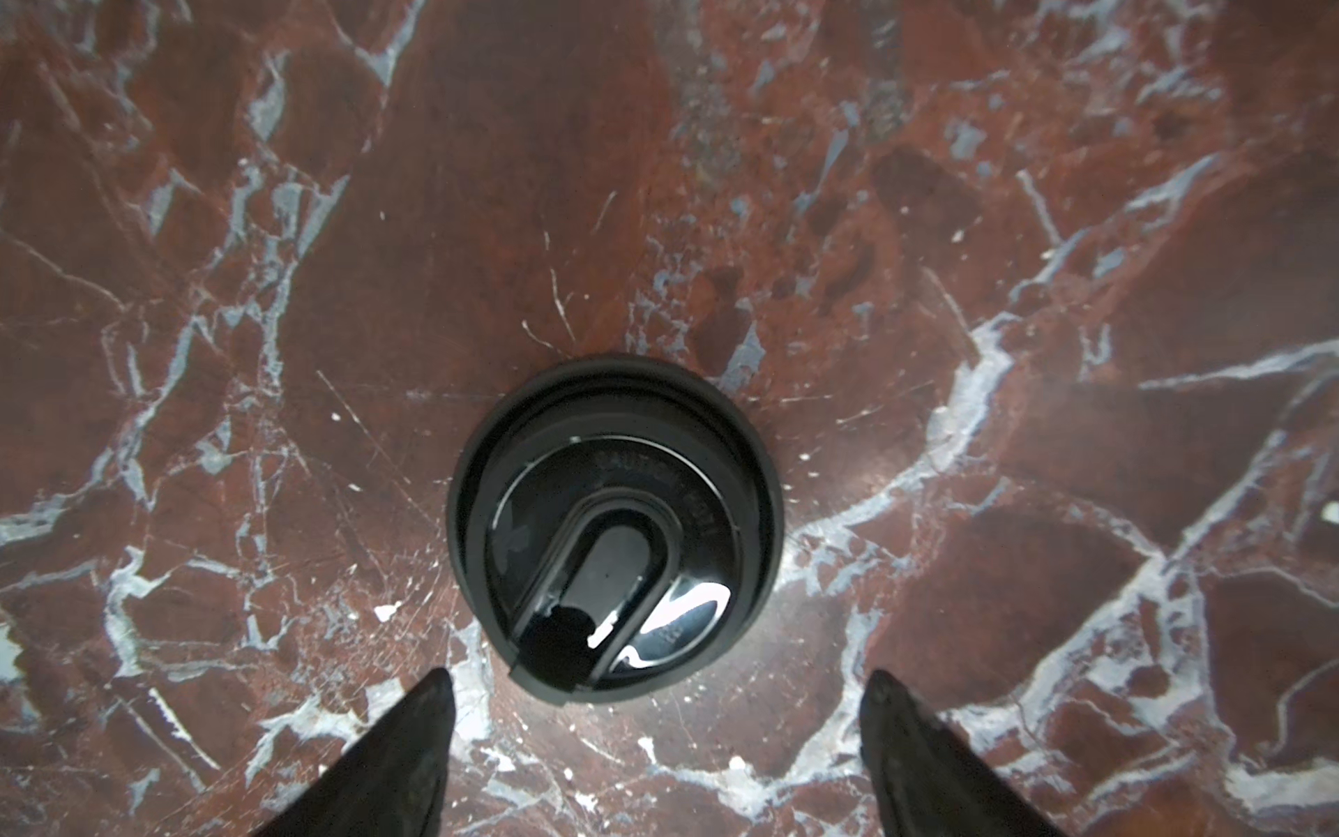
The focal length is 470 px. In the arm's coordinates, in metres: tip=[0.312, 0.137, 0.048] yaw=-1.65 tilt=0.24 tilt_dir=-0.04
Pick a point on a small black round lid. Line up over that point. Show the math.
Small black round lid: at (616, 501)
Going straight down, the gripper lands at: (658, 616)
Error right in the picture ≈ -0.010 m
Error up in the picture ≈ 0.028 m
Picture right, in the arm's axes = (cos(yaw), sin(yaw)) = (cos(-1.65), sin(-1.65)) = (-0.079, -0.997)
Picture up, in the arm's axes = (-sin(yaw), cos(yaw)) = (0.997, -0.079)
Move = error right × picture right + error up × picture up = -0.010 × (-0.079, -0.997) + 0.028 × (0.997, -0.079) = (0.029, 0.008) m
Target = tip + move = (0.312, 0.137) + (0.029, 0.008) = (0.341, 0.145) m
Distance to move = √(0.029² + 0.008²) = 0.030 m
Lined up to begin with (within 0.02 m)? 0.030 ≥ 0.02, so no
